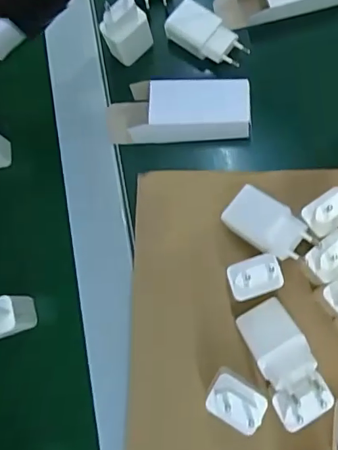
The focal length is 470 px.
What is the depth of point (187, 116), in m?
0.411
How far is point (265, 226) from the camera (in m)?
0.370
